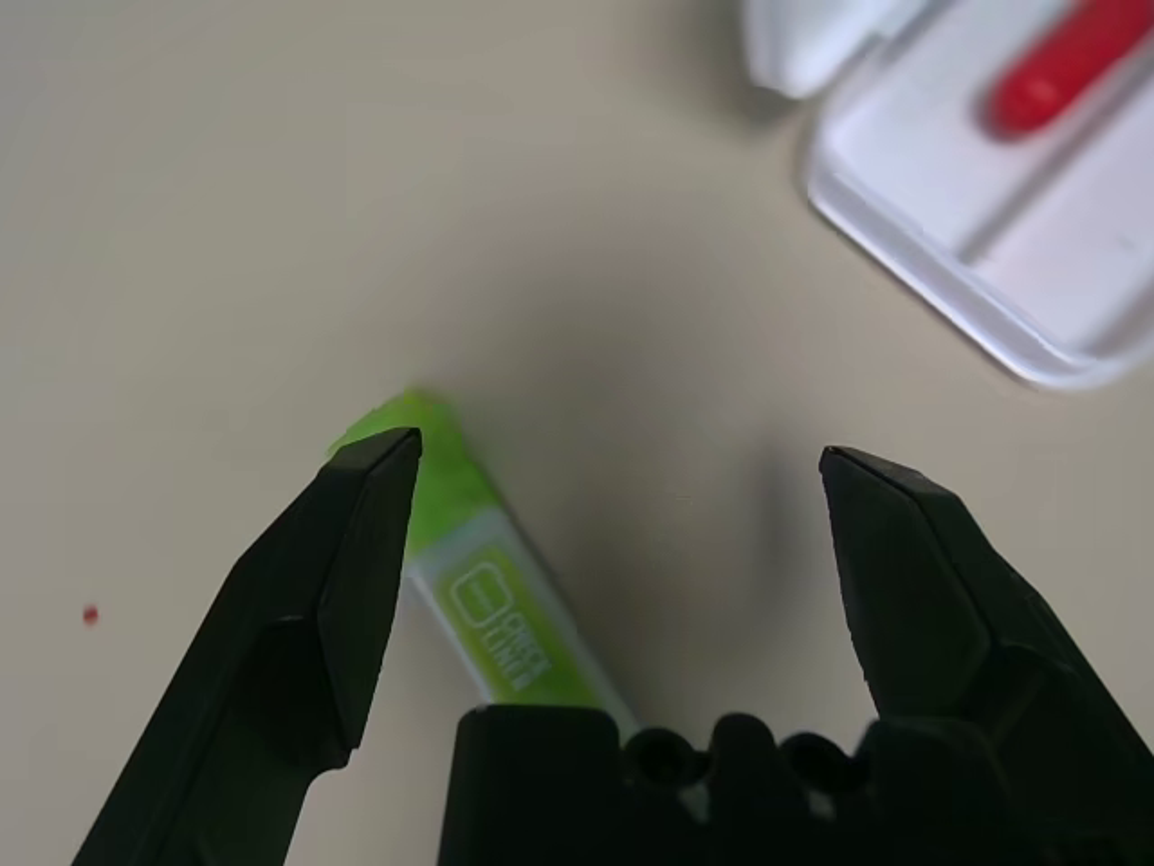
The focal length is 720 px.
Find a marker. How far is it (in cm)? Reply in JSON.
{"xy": [1062, 71], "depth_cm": 14.8}
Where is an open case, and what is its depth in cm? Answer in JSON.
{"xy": [956, 251], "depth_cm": 15.7}
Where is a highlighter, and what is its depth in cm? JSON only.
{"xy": [484, 580], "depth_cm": 15.9}
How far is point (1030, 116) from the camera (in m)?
0.153
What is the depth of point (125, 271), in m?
0.190
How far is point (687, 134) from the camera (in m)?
0.170
